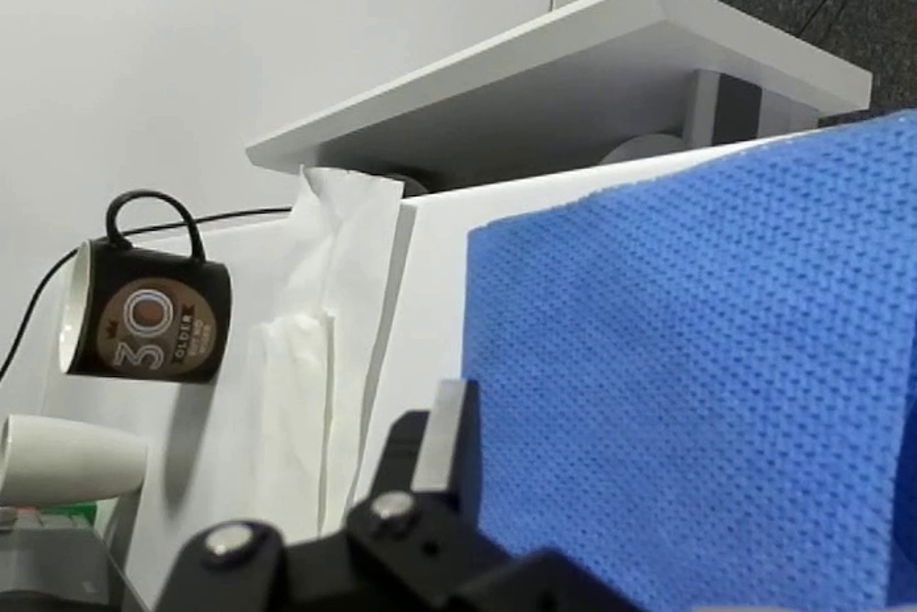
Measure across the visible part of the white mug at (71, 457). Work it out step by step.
Real size ≈ 6.3 cm
Endpoints: (67, 502), (75, 421)
Size in the image = sqrt((75 - 67)^2 + (502 - 421)^2) = 81 px
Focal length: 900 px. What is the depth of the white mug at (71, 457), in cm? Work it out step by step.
Depth = focal length * real size / size in the image = 900 * 6.3 / 81 = 70.0 cm
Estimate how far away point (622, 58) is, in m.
0.45
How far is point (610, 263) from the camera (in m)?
0.26
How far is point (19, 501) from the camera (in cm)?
69.0
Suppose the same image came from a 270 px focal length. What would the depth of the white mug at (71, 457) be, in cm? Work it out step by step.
Depth = focal length * real size / size in the image = 270 * 6.3 / 81 = 21.0 cm
